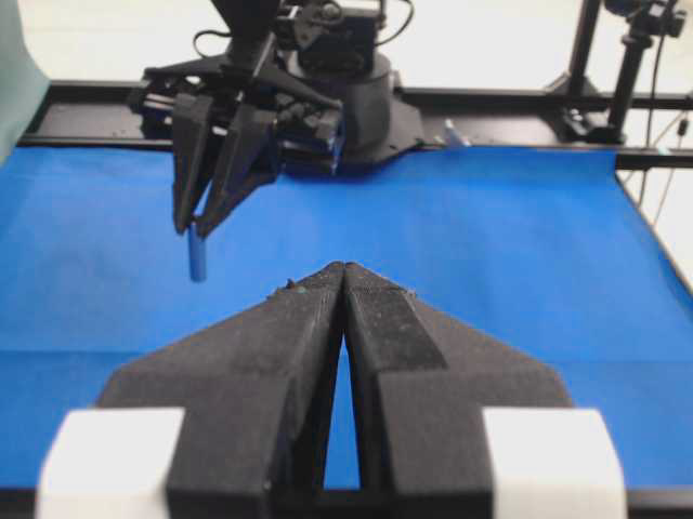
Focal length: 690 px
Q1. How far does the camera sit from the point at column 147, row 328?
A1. approximately 0.54 m

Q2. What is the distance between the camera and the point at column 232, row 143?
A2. approximately 0.41 m

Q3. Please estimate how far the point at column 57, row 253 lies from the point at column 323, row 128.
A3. approximately 0.29 m

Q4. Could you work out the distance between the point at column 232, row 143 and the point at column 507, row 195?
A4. approximately 0.39 m

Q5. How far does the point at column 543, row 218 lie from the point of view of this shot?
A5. approximately 0.68 m

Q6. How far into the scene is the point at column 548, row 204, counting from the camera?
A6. approximately 0.70 m

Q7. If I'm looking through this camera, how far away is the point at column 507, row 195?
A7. approximately 0.72 m

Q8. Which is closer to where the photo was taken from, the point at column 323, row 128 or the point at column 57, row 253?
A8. the point at column 323, row 128

